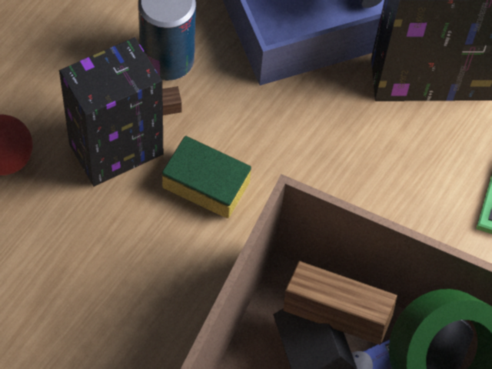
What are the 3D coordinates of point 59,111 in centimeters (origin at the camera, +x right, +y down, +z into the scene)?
(-22.2, -8.6, 163.6)

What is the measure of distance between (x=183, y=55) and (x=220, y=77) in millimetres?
68

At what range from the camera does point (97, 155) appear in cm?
153.2

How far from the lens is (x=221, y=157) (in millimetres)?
1573

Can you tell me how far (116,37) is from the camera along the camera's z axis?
5.541 ft

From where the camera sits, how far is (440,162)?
1627mm

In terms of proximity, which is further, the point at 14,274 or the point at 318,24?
the point at 318,24

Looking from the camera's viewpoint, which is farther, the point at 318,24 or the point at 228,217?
the point at 318,24

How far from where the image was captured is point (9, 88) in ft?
5.41

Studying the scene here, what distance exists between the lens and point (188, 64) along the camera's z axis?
165.0cm

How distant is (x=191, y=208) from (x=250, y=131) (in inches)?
4.94

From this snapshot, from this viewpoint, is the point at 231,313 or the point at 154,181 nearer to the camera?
the point at 231,313

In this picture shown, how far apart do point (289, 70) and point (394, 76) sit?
131mm

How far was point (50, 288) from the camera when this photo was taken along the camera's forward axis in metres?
1.53

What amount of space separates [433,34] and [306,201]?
0.862ft

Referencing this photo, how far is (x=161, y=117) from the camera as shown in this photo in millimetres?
1536

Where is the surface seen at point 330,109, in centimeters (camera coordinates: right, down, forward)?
(10.2, -9.0, 165.4)
